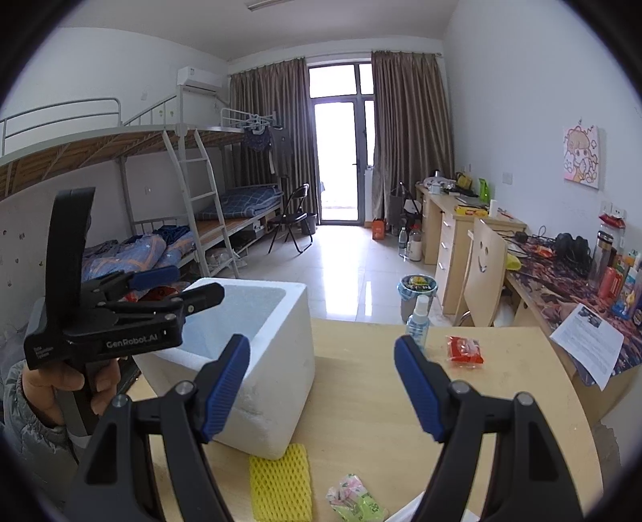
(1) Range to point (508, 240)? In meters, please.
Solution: About 0.852 meters.
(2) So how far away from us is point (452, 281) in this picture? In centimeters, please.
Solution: Depth: 151.6 centimeters.
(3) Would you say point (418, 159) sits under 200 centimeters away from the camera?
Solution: Nope
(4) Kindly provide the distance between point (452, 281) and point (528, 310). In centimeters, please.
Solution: It comes to 103.0 centimeters.
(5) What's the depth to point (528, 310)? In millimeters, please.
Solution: 527 millimeters from the camera.
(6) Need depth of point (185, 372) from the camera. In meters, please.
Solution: Estimated at 0.180 meters.
